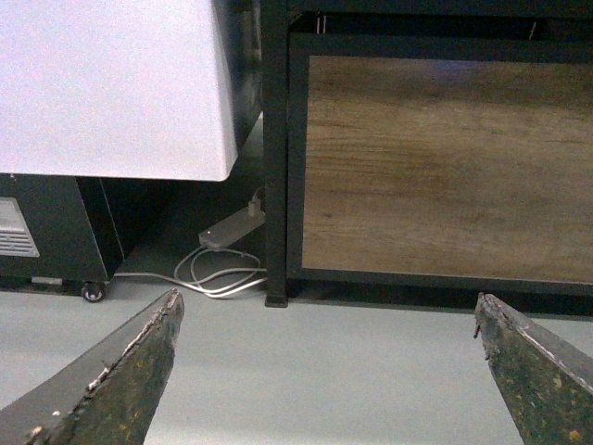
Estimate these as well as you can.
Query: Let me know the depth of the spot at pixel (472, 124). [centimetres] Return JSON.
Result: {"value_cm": 57.0}
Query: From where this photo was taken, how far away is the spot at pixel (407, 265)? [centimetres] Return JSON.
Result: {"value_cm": 72.1}
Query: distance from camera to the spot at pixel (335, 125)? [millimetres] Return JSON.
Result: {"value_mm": 589}
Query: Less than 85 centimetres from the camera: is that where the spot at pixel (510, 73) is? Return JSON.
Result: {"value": true}
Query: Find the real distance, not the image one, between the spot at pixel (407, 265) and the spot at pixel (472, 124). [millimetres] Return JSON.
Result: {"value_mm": 285}
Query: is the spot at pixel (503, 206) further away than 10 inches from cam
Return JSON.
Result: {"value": true}
